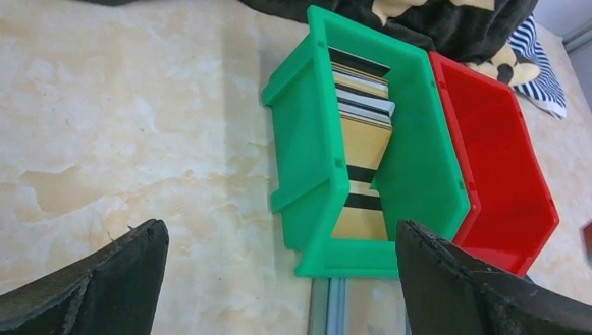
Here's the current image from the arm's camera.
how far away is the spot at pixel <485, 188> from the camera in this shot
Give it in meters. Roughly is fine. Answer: 0.43 m.
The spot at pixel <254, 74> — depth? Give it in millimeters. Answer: 364 mm.
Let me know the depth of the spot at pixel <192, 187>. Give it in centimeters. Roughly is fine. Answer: 29 cm.
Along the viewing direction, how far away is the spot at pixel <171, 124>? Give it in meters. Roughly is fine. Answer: 0.30 m.
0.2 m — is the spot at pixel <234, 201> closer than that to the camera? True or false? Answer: False.
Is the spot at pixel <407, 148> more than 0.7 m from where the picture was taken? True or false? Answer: False.
